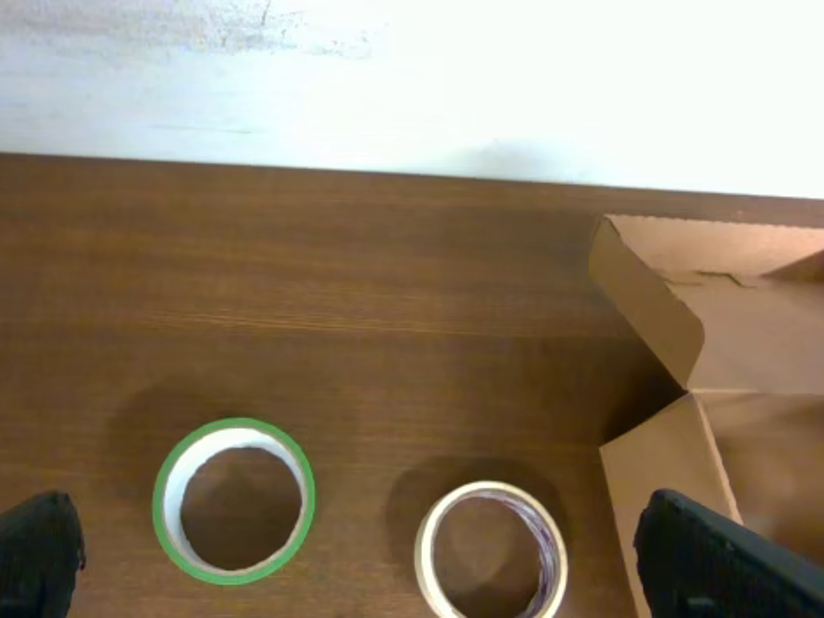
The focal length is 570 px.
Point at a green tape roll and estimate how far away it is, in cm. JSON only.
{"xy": [232, 432], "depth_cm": 33.5}
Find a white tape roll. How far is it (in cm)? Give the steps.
Location: (549, 589)
Endpoints: (415, 556), (564, 556)
Size in the image = 564 − 415 = 149 px
Actual size ≈ 9.2 cm
Distance = focal length × actual size / size in the image = 570 × 9.2 / 149 = 35.2 cm
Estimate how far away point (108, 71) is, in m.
0.39
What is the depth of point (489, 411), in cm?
40.7
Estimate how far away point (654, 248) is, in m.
0.39
